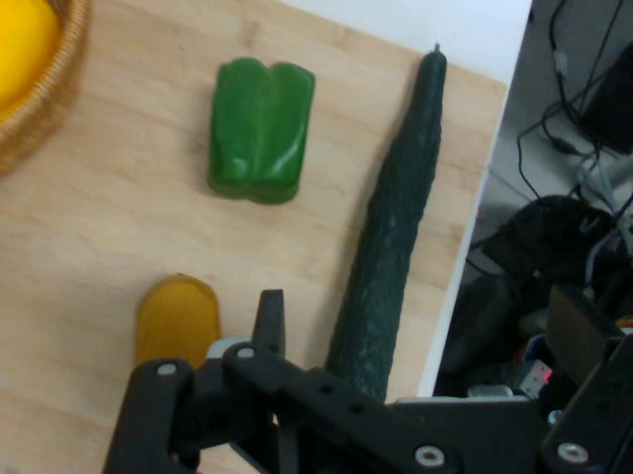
[request] How wide do my fingers need to spread to hold the green pepper? In centimeters, please. Tell me briefly.
[reply] roughly 6 centimetres
[request] What's the distance to the green pepper from the camera position? In centimeters, please. Tell me briefly.
[reply] It's roughly 35 centimetres from the lens.
[request] Estimate the camera's range to the cucumber. In centimeters, please. Tell me briefly.
[reply] Roughly 36 centimetres.
[request] Can you estimate how long the green pepper is? In centimeters, please. Tell me briefly.
[reply] It's 8 centimetres long.
[request] The potato — depth? In centimeters, please. Tell me briefly.
[reply] Roughly 32 centimetres.
